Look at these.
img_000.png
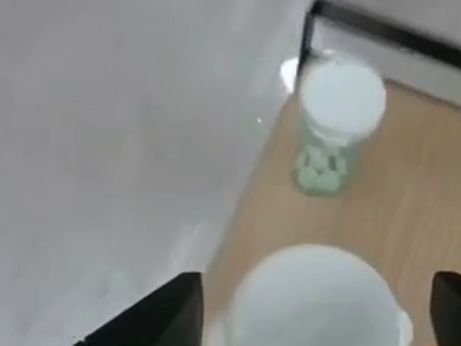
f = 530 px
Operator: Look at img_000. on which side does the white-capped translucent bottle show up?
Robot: right
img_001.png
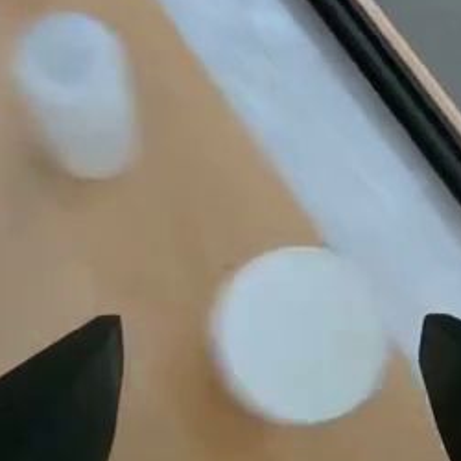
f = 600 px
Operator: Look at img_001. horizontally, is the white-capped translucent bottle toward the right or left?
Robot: left
